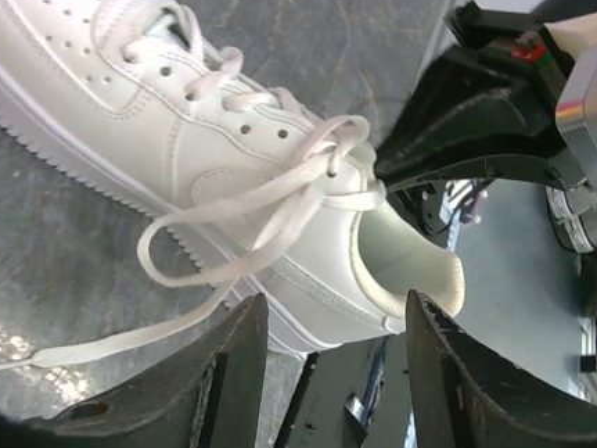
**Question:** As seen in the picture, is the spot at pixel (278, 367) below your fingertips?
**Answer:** Yes.

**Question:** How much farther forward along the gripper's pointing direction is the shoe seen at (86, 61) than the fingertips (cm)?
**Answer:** The shoe seen at (86, 61) is 10.3 cm ahead.

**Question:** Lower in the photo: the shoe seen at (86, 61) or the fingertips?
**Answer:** The fingertips are lower in the photo.

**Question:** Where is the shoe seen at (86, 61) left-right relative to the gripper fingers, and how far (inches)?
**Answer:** About 3.8 in left.

